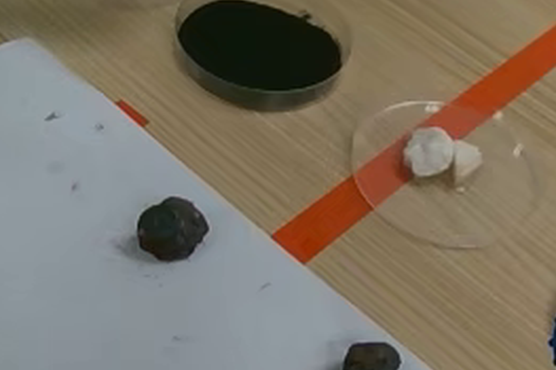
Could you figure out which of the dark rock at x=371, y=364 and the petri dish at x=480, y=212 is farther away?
petri dish
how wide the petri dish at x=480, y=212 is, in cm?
9.0
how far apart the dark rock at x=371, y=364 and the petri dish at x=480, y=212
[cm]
11.2
